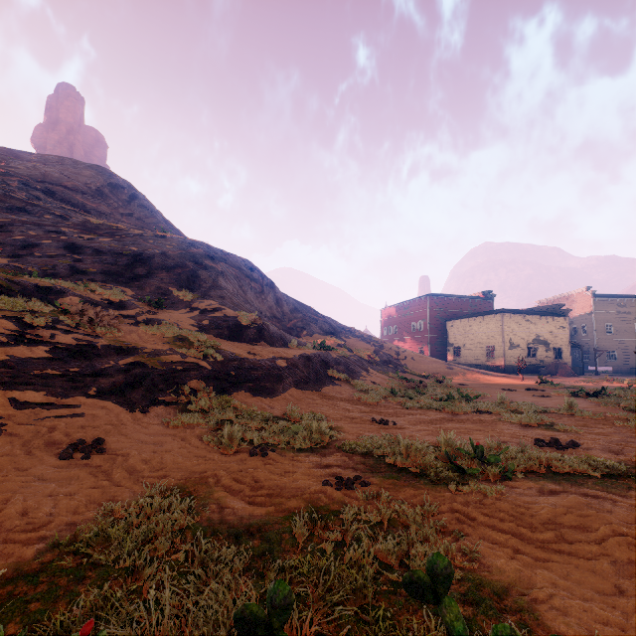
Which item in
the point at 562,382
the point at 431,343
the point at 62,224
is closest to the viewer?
the point at 62,224

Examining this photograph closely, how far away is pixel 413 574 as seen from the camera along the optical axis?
1690 millimetres

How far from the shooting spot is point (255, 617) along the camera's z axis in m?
1.41

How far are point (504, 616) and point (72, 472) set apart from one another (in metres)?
4.41

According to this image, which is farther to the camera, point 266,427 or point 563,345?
point 563,345

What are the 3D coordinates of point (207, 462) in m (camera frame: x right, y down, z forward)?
(-1.53, 2.00, 4.39)

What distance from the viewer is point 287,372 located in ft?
35.2

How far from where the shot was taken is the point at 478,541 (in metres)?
2.74

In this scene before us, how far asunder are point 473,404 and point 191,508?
931 centimetres

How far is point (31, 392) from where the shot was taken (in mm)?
5301

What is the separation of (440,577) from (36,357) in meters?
7.63

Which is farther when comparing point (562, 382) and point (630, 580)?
point (562, 382)

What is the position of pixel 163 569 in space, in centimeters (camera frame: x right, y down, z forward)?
(-110, 179, 226)

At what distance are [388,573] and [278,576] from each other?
0.76 m

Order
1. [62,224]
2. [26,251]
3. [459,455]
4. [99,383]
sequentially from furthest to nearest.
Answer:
[62,224] > [26,251] > [99,383] > [459,455]

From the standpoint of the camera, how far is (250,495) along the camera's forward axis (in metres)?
3.53

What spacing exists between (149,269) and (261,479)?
1518 cm

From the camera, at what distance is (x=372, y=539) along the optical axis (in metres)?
2.71

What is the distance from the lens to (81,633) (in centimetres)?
147

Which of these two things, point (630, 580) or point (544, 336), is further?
point (544, 336)

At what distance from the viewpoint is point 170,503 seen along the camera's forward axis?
129 inches

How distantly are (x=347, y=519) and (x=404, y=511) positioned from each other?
621 mm

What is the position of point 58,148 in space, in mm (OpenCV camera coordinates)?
(-55773, -36364, 68250)
